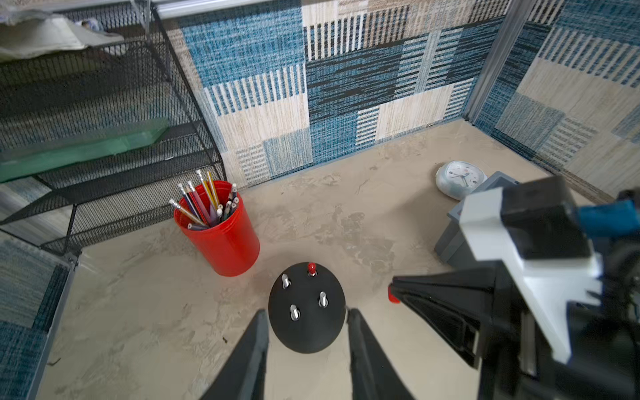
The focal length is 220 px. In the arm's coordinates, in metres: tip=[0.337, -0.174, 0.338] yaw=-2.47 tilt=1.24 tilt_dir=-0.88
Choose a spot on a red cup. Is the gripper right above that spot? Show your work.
Red cup: at (227, 243)
Spot straight below the gripper: (324, 395)
Offset right in the image ≈ -0.151 m
Offset up in the image ≈ 0.176 m
Image right, in the arm's axes = (cos(yaw), sin(yaw)) = (cos(-2.47), sin(-2.47)) = (-0.783, -0.622)
Image up, in the arm's axes = (-sin(yaw), cos(yaw)) = (0.622, -0.783)
Move = offset right × image right + offset up × image up = -0.151 × (-0.783, -0.622) + 0.176 × (0.622, -0.783) = (0.228, -0.044) m
Goal = tip + move = (0.337, -0.174) + (0.228, -0.044) = (0.565, -0.218) m
Distance to move = √(0.228² + (-0.044)²) = 0.232 m
Lined up (within 0.02 m)? 0.232 ≥ 0.02, so no
